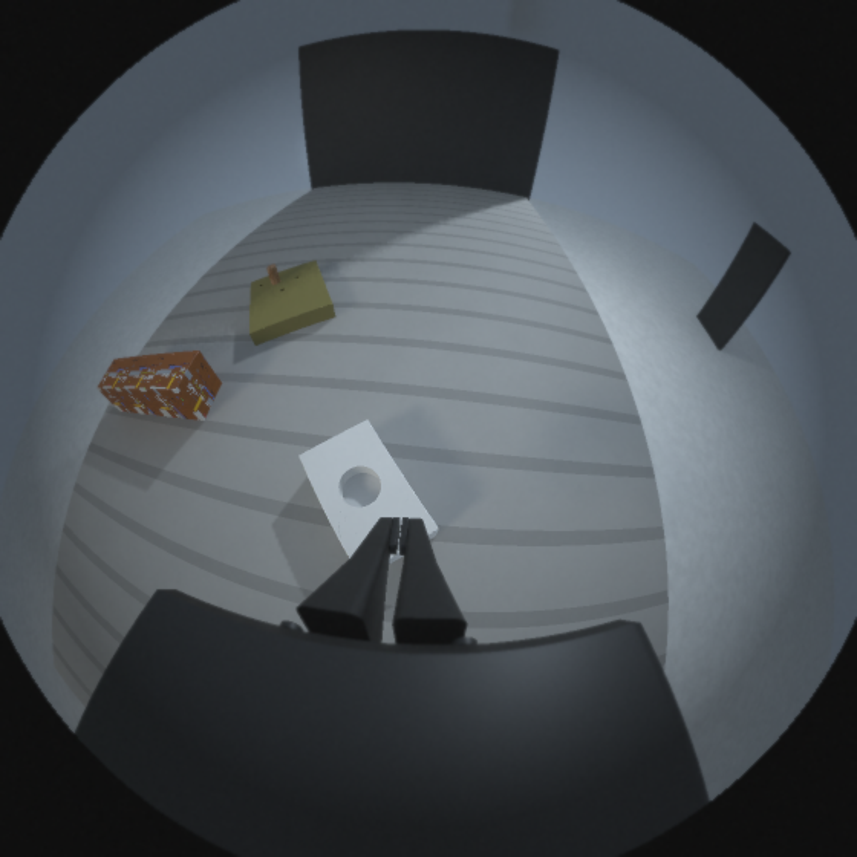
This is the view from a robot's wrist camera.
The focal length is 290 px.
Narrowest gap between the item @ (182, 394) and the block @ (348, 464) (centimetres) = 13.0
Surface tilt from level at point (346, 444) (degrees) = 0
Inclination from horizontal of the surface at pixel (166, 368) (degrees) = 0
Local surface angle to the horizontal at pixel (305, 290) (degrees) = 0
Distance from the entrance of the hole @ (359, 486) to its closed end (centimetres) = 1.2
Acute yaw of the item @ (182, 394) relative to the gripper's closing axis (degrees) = 3
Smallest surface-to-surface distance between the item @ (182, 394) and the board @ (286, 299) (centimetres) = 5.5
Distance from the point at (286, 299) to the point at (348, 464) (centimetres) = 22.6
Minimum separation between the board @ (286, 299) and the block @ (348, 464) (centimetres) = 15.8
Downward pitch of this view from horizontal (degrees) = 60
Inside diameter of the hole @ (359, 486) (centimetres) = 2.6
